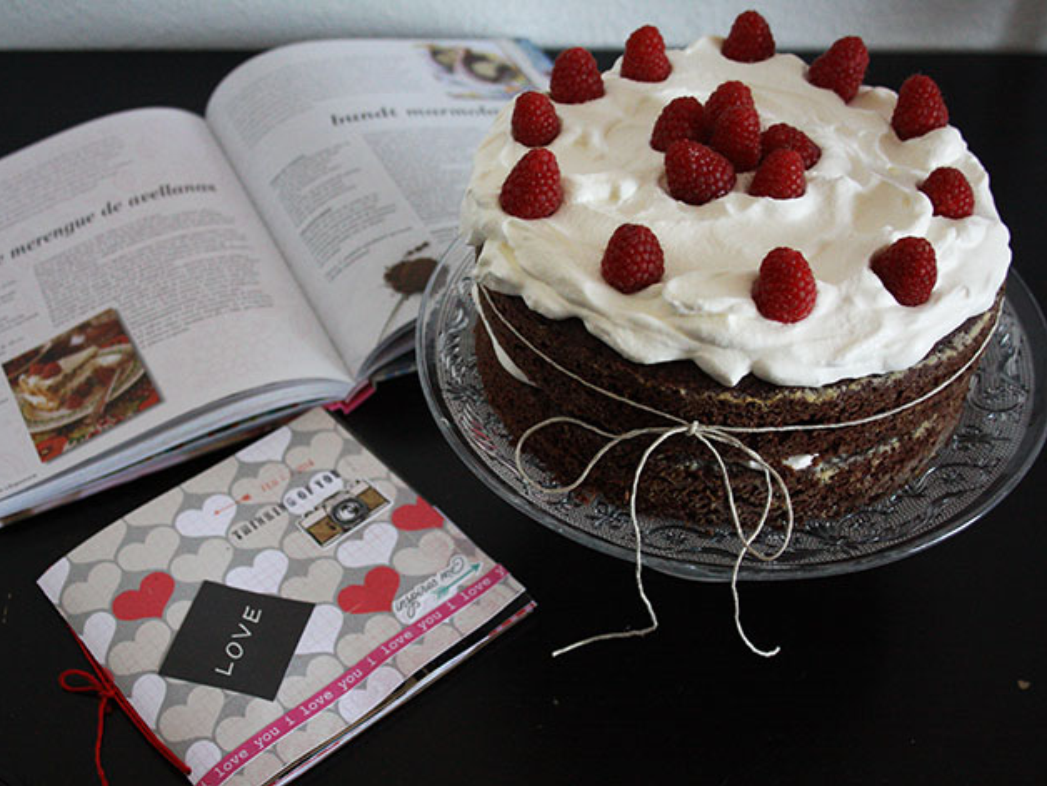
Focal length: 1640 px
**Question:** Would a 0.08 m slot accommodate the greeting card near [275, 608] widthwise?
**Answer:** no

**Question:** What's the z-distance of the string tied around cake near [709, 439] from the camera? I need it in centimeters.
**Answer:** Roughly 57.6 cm.

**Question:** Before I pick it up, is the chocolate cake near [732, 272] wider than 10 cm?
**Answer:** yes

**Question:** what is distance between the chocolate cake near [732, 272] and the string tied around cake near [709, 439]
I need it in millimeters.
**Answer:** ~59 mm

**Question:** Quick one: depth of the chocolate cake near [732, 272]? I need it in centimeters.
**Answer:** 56.6 cm or so.

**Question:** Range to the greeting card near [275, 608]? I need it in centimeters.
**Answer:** About 61.5 cm.

